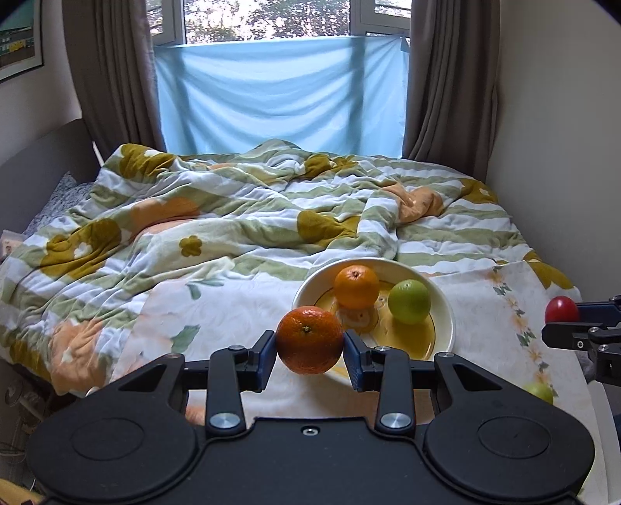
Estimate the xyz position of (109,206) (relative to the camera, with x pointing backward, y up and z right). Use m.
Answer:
(-0.843, 0.232, -0.724)

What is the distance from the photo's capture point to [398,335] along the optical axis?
332mm

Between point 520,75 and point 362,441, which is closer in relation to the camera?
point 362,441

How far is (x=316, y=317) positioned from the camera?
0.133 metres

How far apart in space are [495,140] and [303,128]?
95.3 centimetres

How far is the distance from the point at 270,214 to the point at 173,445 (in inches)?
30.75

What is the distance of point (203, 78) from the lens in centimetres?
114.9

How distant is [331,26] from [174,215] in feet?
3.734

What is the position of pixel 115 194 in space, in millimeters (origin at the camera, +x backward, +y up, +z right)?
(-858, 281, -711)

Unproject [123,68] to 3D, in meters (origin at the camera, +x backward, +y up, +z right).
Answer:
(-0.881, 0.944, -0.872)

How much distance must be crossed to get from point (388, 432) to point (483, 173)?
1.505 meters

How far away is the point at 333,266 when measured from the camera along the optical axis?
1.259ft

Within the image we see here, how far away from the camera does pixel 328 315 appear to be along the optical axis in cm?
13.7

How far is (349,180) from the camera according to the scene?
3.298 feet

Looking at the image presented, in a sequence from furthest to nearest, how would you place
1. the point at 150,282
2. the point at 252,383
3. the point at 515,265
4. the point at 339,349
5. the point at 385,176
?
the point at 385,176 → the point at 150,282 → the point at 515,265 → the point at 339,349 → the point at 252,383

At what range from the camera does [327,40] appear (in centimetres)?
104.5

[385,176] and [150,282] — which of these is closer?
[150,282]

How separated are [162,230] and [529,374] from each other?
891mm

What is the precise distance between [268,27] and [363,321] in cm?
141.2

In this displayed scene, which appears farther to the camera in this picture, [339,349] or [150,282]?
[150,282]

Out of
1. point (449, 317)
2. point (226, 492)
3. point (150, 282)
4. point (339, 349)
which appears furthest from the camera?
point (150, 282)

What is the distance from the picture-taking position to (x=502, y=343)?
12.45 inches

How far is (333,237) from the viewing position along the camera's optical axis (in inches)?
29.26
